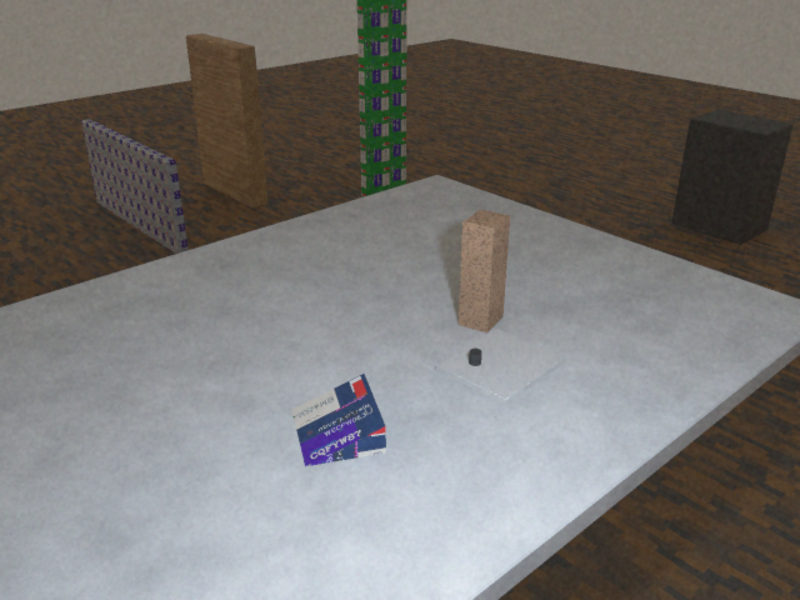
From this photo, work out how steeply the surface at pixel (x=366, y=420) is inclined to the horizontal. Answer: 22°.
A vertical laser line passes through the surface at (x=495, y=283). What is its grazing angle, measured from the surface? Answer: 0°.
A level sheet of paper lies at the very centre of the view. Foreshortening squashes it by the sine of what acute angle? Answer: 28°.
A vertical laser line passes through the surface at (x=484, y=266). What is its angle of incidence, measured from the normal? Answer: 89°.
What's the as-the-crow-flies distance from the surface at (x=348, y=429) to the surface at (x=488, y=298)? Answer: 28.5 cm.
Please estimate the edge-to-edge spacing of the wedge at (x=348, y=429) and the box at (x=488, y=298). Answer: 20.4 cm.
